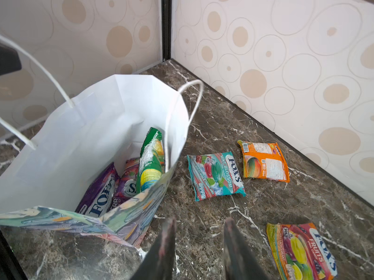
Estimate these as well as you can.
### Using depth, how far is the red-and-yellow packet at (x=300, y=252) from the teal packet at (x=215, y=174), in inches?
10.1 inches

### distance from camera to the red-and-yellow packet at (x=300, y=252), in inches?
13.6 inches

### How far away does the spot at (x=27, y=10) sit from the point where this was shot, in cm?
39.9 centimeters

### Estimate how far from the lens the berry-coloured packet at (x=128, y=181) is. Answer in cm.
36.3 centimeters

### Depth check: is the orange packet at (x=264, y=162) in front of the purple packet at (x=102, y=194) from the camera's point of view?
no

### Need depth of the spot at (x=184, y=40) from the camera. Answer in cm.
68.1 centimeters

